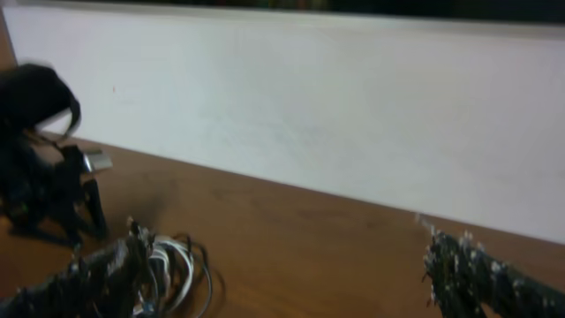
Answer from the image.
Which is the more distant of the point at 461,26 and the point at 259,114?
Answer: The point at 259,114.
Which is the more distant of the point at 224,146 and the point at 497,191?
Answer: The point at 224,146.
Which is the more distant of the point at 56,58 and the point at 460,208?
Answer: The point at 56,58.
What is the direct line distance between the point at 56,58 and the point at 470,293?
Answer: 101.9 cm.
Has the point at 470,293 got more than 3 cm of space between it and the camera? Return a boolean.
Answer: True
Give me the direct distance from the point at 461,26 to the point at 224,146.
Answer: 52.9 cm.
